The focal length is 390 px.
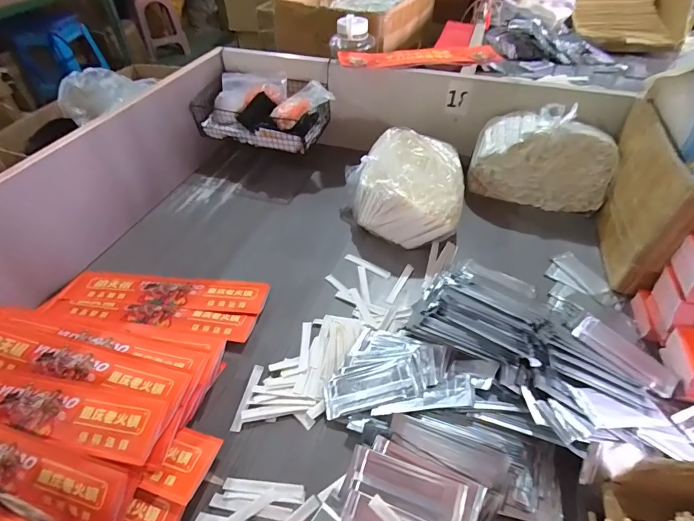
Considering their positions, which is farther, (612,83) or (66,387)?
(612,83)

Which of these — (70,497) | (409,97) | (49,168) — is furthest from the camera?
(409,97)

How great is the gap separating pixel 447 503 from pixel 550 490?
12.3cm

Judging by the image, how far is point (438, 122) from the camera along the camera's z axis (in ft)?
2.786

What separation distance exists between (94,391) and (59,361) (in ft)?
0.245

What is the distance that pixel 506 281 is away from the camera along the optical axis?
0.645 metres

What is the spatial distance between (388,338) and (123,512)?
36.5 cm

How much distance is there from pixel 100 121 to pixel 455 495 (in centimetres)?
75.3

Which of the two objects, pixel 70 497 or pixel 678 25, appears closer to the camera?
pixel 70 497

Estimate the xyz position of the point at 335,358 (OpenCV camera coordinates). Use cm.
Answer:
(-1.6, 13.8, 54.8)

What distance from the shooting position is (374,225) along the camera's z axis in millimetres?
701

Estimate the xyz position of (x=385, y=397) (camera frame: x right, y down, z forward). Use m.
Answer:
(0.048, 0.171, 0.487)

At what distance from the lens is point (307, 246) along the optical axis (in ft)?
2.477

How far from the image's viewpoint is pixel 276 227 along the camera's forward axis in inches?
31.00

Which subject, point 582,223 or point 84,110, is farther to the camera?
point 84,110

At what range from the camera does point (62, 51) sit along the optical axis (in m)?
2.038

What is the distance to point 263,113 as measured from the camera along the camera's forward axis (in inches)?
33.32

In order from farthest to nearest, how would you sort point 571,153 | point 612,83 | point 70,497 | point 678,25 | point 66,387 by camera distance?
point 678,25, point 612,83, point 571,153, point 66,387, point 70,497

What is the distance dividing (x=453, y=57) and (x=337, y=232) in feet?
1.459

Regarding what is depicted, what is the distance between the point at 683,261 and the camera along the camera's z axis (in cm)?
53.4

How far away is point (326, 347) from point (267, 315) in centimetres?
12.6

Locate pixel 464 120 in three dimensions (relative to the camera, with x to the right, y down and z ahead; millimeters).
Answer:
(250, -297, 827)

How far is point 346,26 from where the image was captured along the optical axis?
31.76 inches
